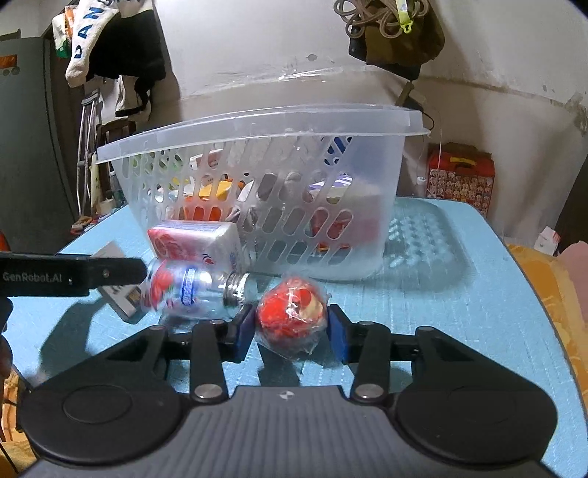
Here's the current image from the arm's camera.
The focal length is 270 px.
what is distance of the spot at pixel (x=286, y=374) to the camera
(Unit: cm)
14.4 centimetres.

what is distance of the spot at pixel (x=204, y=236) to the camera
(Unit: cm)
18.2 centimetres.

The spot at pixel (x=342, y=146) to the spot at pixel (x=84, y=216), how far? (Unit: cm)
156.9 centimetres.

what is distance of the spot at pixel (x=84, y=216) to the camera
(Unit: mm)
1189 millimetres.

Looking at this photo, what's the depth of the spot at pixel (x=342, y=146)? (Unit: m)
0.149 metres.

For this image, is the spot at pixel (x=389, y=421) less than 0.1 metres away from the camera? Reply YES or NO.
YES.

